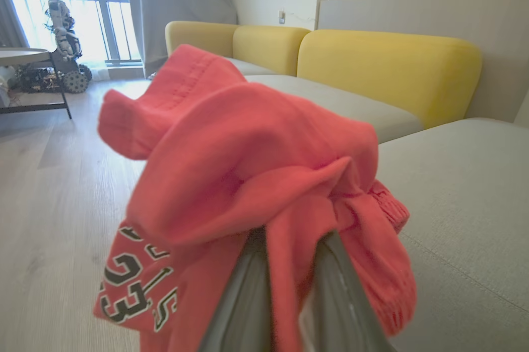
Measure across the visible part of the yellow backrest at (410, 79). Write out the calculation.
Real size ≈ 110.8 cm
Endpoints: (298, 69), (476, 86)
Size in pixels = √((476 - 298)² + (86 - 69)²) = 179 px
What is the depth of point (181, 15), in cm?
272.3
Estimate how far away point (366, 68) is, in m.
1.330
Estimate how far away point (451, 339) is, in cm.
36.3
